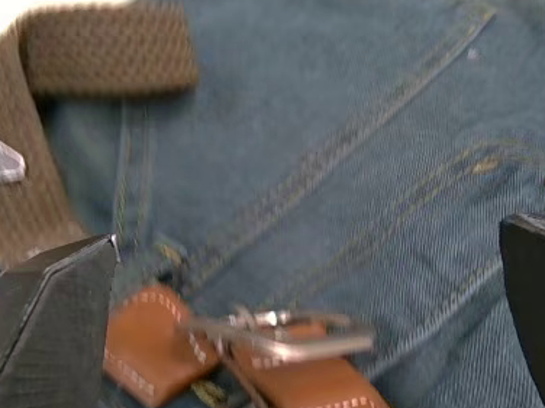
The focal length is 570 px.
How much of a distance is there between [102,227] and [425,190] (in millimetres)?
116

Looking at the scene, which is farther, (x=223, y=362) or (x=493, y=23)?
(x=493, y=23)

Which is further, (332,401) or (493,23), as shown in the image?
(493,23)

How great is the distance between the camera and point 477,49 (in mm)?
263

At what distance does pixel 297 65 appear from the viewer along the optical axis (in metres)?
0.263

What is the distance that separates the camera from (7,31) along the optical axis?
221 millimetres

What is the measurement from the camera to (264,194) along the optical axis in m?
0.214

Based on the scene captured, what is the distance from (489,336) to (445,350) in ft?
0.044

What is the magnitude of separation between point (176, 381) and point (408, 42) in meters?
0.193

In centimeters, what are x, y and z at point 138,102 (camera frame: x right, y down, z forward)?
(-5.7, -4.3, 24.4)

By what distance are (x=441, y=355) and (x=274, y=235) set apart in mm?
70

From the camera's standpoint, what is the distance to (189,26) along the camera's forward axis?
0.278m

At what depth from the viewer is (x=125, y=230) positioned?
20.3 cm

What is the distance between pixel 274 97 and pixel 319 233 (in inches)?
3.09

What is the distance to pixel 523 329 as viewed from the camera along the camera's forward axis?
9.3cm

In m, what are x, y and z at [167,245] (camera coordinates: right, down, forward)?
(-0.037, 0.015, 0.199)

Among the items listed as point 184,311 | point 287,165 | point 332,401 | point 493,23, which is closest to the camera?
point 332,401

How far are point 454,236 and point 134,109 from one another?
0.139 metres

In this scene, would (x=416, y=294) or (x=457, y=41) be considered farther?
(x=457, y=41)

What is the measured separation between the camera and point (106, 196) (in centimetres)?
21.4

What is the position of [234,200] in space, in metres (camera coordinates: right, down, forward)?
(-0.014, -0.001, 0.212)

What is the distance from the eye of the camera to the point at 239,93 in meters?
0.252

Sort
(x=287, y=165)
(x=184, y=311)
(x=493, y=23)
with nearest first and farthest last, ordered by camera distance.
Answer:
(x=184, y=311), (x=287, y=165), (x=493, y=23)
